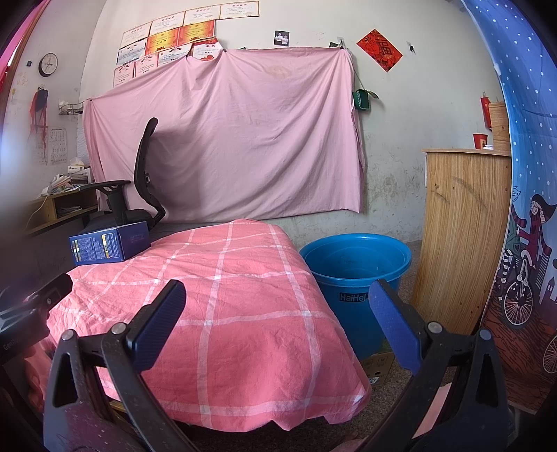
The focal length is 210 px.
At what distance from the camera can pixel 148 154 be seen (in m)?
1.17

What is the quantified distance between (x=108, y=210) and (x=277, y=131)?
1264 mm

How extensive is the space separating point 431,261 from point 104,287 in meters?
1.02

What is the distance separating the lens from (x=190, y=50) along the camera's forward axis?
1.04m

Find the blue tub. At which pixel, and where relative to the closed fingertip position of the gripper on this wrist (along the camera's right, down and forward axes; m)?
(355, 271), offset (0.240, 0.114, 0.465)

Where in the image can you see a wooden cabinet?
(463, 236)

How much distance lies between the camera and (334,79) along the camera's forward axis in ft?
3.75

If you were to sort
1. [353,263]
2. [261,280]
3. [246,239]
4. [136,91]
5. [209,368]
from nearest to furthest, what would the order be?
[209,368] < [261,280] < [246,239] < [353,263] < [136,91]

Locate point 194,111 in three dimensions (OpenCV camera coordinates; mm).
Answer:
(-503, -690, 1145)

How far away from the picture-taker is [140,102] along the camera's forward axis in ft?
3.52

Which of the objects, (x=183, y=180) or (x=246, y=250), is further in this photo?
(x=183, y=180)

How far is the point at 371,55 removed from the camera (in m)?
1.15

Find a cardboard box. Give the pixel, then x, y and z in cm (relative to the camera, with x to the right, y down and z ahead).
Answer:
(378, 365), at (29.0, 40.4, 44.5)

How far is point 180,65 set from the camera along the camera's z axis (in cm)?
104.6

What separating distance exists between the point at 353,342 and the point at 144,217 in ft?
3.38

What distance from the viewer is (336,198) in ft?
4.49

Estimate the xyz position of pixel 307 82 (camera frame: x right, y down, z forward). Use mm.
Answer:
(213, -892, 1156)

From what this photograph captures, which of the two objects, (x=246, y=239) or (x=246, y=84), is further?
(x=246, y=84)

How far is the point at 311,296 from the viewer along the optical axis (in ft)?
0.81

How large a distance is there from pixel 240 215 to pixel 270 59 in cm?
105.6
